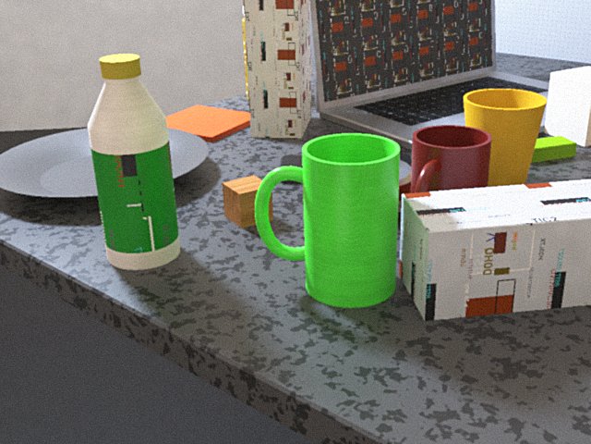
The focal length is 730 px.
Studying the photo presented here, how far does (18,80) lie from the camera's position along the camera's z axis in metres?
3.551

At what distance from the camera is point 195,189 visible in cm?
75.8

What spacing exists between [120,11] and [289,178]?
10.457 feet

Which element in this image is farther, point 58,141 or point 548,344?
point 58,141

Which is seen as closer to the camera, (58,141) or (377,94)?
(58,141)

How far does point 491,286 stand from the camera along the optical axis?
1.672 ft

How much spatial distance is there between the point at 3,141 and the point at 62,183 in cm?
296.1

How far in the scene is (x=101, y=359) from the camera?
182.1 centimetres

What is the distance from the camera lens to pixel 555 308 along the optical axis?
0.525m

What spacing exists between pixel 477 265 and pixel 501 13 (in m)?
0.932

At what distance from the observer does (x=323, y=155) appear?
55.0 centimetres

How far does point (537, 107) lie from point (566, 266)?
230mm

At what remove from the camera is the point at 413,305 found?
53.4 centimetres

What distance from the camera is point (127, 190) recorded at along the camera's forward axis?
1.867 feet

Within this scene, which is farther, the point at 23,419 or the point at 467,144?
the point at 23,419

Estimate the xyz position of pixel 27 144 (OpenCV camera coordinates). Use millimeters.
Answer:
(-307, -88, 840)

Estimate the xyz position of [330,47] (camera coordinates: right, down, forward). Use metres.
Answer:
(0.045, -0.229, 0.963)
